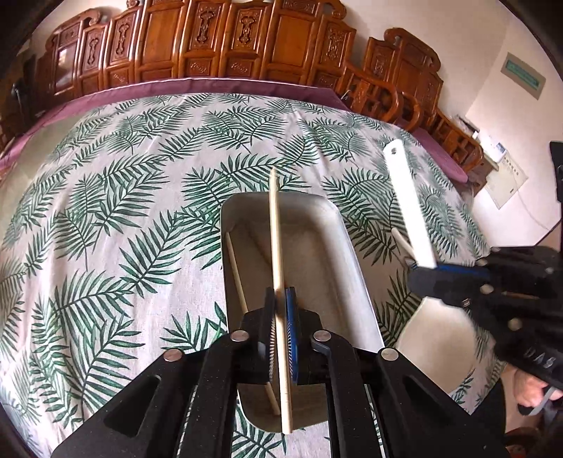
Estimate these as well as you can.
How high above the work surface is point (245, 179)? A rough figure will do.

0.00 m

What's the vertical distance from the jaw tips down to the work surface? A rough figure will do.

0.08 m

